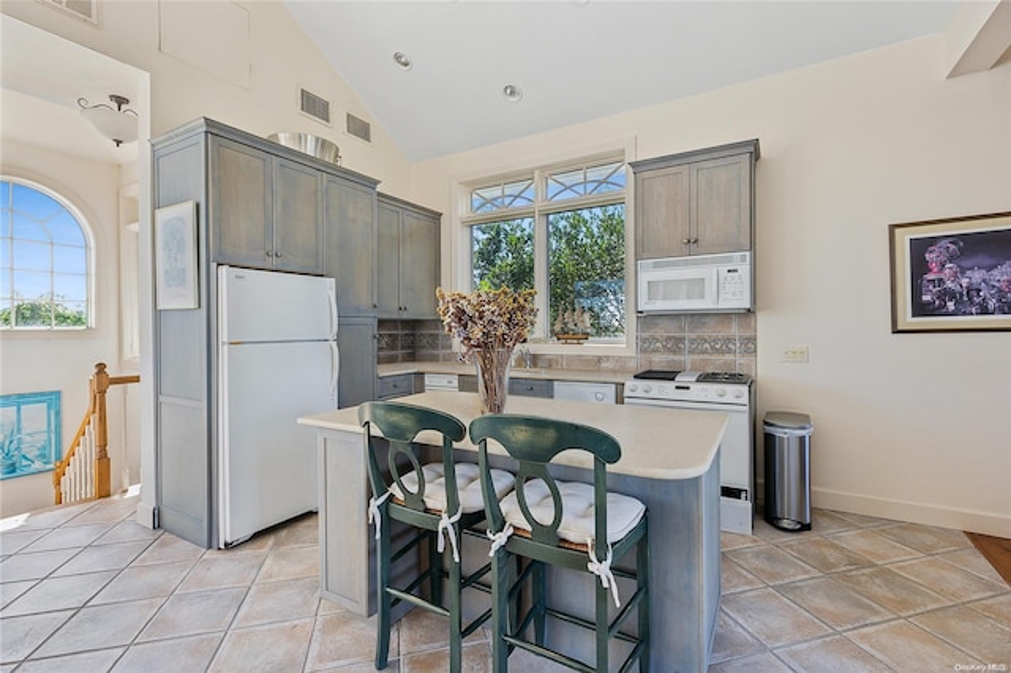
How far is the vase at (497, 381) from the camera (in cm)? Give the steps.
Edges: (496, 349), (500, 413)
Real size ≈ 26.5 cm
Size in pixels = √((500 − 496)² + (413 − 349)²) = 64 px
Focal length ≈ 460 px
Depth = focal length × real size ÷ size in pixels = 460 × 26.5 ÷ 64 = 190.5 cm
